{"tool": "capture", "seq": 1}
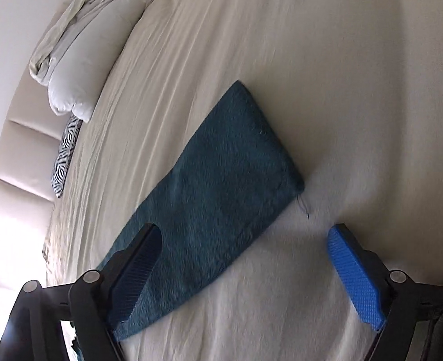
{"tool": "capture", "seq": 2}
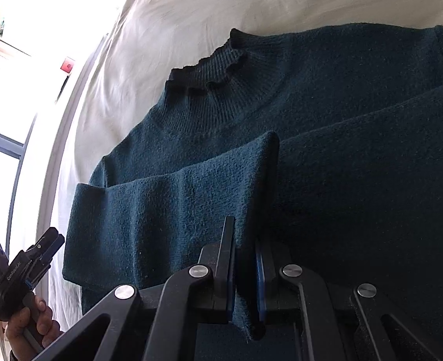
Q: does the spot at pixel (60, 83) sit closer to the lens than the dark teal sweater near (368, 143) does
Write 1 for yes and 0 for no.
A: 0
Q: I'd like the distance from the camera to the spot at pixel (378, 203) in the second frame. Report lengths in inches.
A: roughly 4.2 inches
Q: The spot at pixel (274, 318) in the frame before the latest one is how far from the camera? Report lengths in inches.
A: roughly 4.1 inches
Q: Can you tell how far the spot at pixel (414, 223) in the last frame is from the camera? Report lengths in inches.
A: roughly 3.6 inches
